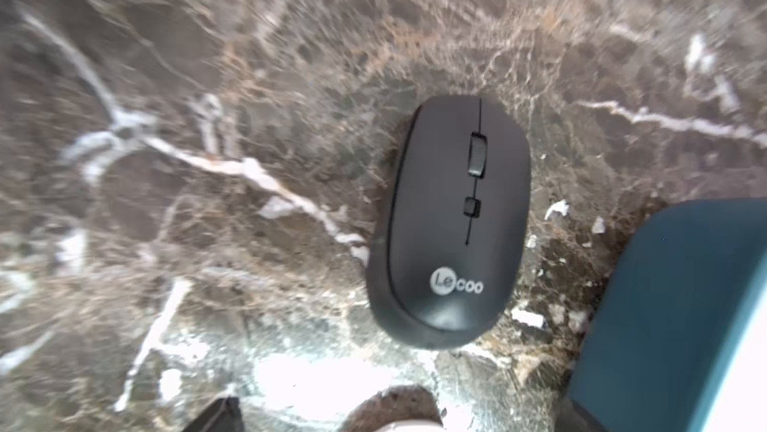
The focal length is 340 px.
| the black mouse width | 55 mm |
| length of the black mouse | 95 mm |
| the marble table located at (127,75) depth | 124 mm |
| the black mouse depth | 123 mm |
